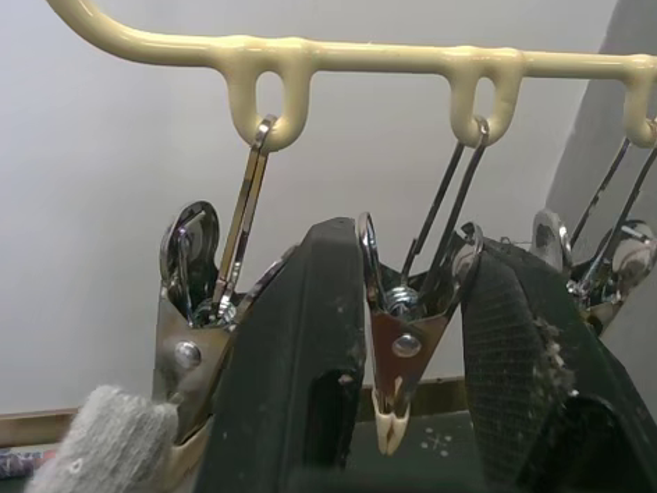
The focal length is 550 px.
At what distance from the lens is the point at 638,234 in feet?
0.595

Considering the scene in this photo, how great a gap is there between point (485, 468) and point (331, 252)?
0.038 meters

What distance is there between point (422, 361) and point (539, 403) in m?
0.055

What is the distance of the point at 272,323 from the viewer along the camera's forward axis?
0.233ft

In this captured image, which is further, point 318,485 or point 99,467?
point 99,467

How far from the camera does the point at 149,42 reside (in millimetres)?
113

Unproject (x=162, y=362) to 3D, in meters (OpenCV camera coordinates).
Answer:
(-0.036, 0.025, 0.124)

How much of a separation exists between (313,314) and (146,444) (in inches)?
1.78

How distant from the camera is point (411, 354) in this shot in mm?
117

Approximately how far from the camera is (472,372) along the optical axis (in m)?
0.094

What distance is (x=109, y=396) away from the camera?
0.107 metres

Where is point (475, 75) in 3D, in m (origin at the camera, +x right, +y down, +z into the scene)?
(0.035, -0.040, 0.127)

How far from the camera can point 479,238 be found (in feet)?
0.314

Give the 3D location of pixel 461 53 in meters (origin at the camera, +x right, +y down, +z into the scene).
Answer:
(0.034, -0.050, 0.138)

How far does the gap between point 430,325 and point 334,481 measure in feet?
0.207

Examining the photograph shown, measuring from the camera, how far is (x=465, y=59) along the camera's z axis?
136mm

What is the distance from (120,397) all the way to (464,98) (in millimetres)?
98

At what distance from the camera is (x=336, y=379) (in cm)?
6.3
